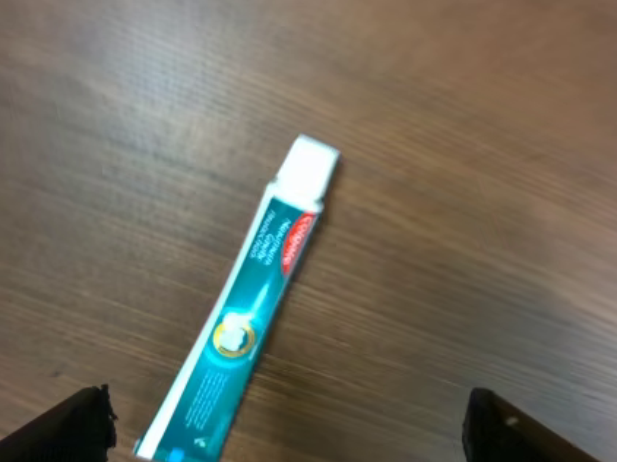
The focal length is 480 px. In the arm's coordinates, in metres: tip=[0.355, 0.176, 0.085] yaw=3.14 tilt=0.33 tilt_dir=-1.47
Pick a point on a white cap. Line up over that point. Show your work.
White cap: at (304, 176)
Spot straight below the gripper: (296, 297)
Gap right in the picture ≈ 0.003 m
Gap up in the picture ≈ 0.048 m
Picture right, in the arm's axes = (cos(yaw), sin(yaw)) = (cos(3.14), sin(3.14)) = (-1.000, 0.002)
Picture up, in the arm's axes = (-sin(yaw), cos(yaw)) = (-0.002, -1.000)
Move = gap right × picture right + gap up × picture up = 0.003 × (-1.000, 0.002) + 0.048 × (-0.002, -1.000) = (-0.003, -0.048) m
Target = tip + move = (0.355, 0.176) + (-0.003, -0.048) = (0.352, 0.128) m
Length of the move = √((-0.003)² + (-0.048)²) = 0.048 m
Lined up to begin with (within 0.02 m)? 0.048 ≥ 0.02, so no
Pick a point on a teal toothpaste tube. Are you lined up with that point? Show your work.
Teal toothpaste tube: at (180, 442)
Spot straight below the gripper: (296, 297)
Gap right in the picture ≈ -0.046 m
Gap up in the picture ≈ -0.059 m
Picture right, in the arm's axes = (cos(yaw), sin(yaw)) = (cos(3.14), sin(3.14)) = (-1.000, 0.002)
Picture up, in the arm's axes = (-sin(yaw), cos(yaw)) = (-0.002, -1.000)
Move = gap right × picture right + gap up × picture up = -0.046 × (-1.000, 0.002) + (-0.059) × (-0.002, -1.000) = (0.046, 0.059) m
Target = tip + move = (0.355, 0.176) + (0.046, 0.059) = (0.401, 0.235) m
Length of the move = √(0.046² + 0.059²) = 0.075 m
Lined up (within 0.02 m)? 0.075 ≥ 0.02, so no
